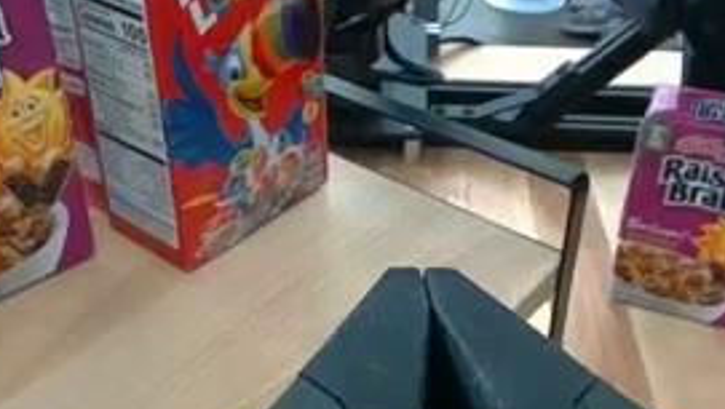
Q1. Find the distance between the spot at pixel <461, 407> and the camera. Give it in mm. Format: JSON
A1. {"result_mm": 83}

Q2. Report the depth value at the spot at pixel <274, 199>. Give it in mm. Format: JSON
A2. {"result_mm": 312}

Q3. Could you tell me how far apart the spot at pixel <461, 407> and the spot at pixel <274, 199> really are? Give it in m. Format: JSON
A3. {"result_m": 0.23}

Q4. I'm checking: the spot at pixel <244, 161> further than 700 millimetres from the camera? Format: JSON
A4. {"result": false}

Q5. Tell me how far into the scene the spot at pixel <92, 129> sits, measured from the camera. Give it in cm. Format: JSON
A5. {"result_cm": 28}

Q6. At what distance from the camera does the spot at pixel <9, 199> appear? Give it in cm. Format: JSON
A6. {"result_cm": 26}

